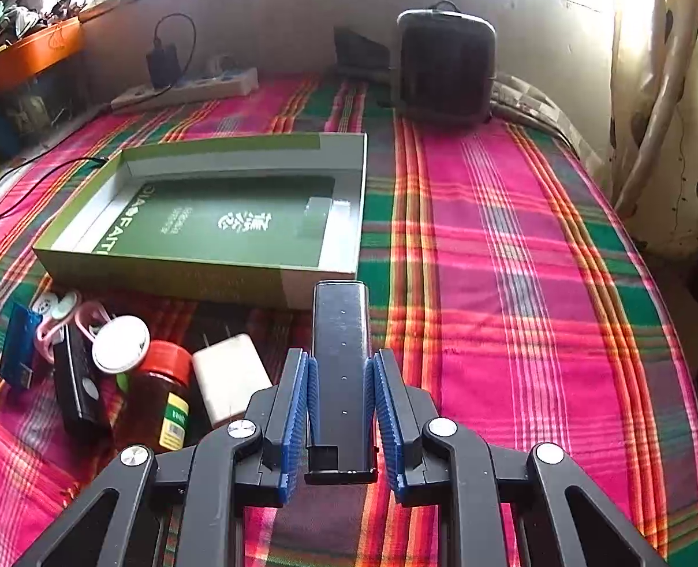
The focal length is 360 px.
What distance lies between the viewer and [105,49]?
46.2 centimetres

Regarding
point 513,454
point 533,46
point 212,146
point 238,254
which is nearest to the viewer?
point 513,454

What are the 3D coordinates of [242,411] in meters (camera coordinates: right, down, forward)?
(-0.045, 0.055, 0.141)

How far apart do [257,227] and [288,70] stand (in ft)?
1.374

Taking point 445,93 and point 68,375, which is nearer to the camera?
point 68,375

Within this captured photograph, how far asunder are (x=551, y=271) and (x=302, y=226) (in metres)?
0.179

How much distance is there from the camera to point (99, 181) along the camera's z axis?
0.839ft

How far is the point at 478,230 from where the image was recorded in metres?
0.249

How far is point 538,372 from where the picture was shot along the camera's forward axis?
6.73 inches

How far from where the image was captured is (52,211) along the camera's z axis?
0.280 meters

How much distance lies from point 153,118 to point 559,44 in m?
0.656

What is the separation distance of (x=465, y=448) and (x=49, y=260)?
27.8 cm

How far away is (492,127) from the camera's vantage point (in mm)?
383

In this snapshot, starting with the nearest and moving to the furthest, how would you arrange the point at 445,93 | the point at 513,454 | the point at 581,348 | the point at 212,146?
the point at 513,454, the point at 581,348, the point at 212,146, the point at 445,93

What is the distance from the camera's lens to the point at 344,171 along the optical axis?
0.288 metres

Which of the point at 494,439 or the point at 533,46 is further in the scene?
the point at 533,46

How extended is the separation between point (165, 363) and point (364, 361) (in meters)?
0.094

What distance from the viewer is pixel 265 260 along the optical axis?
22.5cm

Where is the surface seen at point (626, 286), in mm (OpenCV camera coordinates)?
(211, 4, 209)

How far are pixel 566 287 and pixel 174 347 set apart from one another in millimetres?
240

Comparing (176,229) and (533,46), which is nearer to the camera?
(176,229)

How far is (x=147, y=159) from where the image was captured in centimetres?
29.0

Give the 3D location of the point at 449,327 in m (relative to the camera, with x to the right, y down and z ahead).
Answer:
(0.056, 0.024, 0.192)
